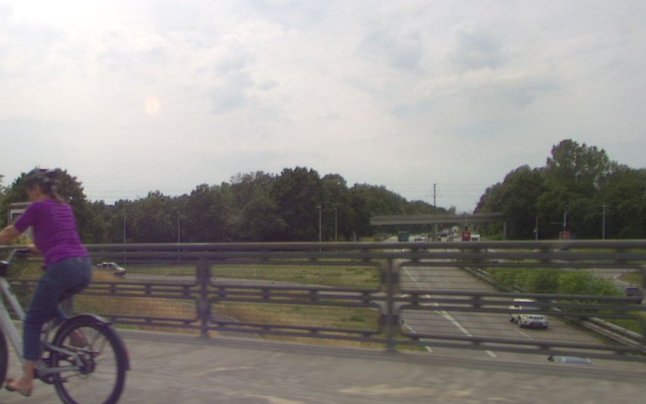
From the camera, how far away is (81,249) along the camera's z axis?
4.69 metres

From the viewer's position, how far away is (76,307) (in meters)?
4.68

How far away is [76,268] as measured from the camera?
4.62 m

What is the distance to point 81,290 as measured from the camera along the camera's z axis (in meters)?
4.60

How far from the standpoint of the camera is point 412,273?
705cm
